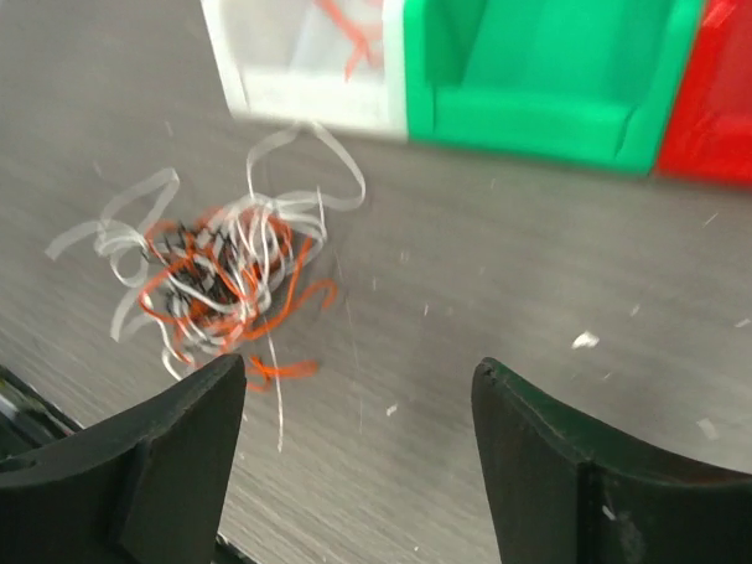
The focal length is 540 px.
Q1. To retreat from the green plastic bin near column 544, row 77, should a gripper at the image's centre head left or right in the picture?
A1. left

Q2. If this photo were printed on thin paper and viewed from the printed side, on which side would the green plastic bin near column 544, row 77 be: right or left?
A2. right

